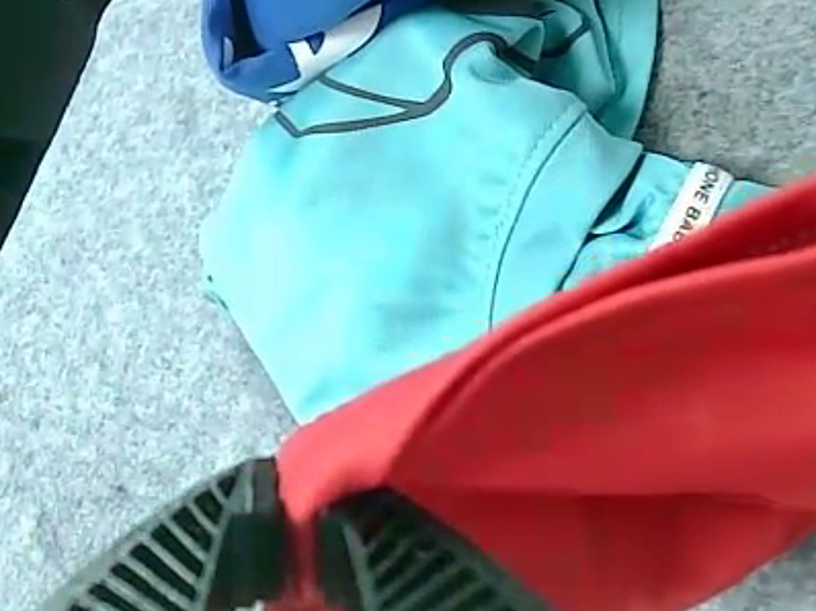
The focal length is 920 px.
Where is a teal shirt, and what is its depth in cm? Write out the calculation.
Position in the image: (458, 175)
Edge pixels: (209, 291), (655, 52)
Span in pixels = √((655 − 209)² + (291 − 52)²) = 506 px
Actual span ≈ 15.7 cm
Distance = focal length × actual span / span in pixels = 920 × 15.7 / 506 = 28.5 cm
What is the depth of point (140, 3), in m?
0.46
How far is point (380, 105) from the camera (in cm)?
27.4
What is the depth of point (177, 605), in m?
0.10
